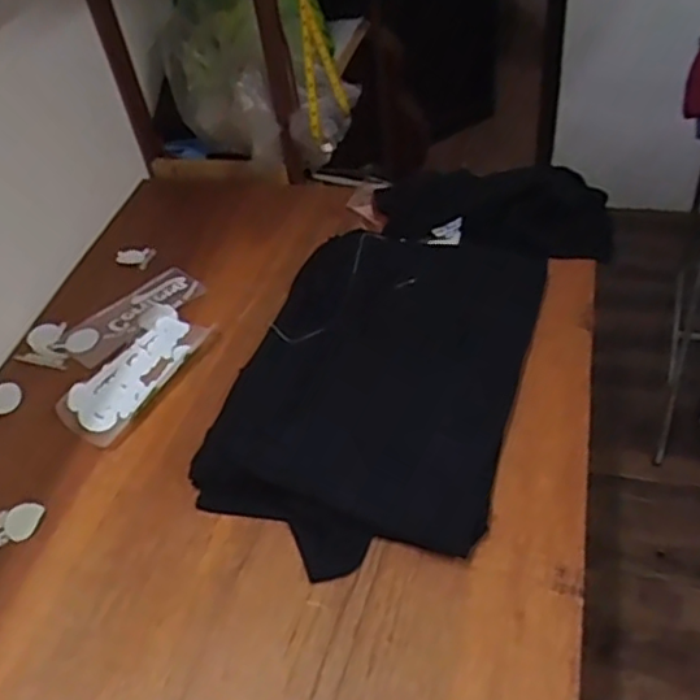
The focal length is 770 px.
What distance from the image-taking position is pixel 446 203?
1.452 metres

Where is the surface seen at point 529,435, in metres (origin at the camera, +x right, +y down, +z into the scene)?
(0.236, 0.114, 1.015)

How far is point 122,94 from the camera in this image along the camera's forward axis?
1457 millimetres

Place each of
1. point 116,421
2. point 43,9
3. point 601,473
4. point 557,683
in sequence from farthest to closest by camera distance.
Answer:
point 601,473 > point 43,9 > point 116,421 > point 557,683

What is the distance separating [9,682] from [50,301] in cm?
68.6

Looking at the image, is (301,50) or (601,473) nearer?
(301,50)

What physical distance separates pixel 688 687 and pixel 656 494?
18.25 inches

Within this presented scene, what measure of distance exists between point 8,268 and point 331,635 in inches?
33.24

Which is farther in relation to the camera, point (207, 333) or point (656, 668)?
point (656, 668)

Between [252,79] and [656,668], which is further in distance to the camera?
[656,668]

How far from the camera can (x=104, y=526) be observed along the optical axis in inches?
37.42

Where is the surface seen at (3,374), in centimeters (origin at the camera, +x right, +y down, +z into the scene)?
(-54.3, 3.9, 118.9)

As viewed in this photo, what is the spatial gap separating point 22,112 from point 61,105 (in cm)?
8.9

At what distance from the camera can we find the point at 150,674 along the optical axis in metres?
0.829

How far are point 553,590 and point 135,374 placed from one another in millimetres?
676

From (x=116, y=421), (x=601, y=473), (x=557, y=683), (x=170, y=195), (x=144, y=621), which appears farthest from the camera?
(x=601, y=473)

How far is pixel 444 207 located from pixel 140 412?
0.701m

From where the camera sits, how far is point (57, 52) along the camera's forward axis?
1327 millimetres

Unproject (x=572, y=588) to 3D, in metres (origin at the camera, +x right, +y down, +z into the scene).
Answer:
(0.250, 0.270, 0.862)

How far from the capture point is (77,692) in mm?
815

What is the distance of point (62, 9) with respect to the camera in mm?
1298

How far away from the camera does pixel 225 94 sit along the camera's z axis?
4.765 ft

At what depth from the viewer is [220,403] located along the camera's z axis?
42.29 inches
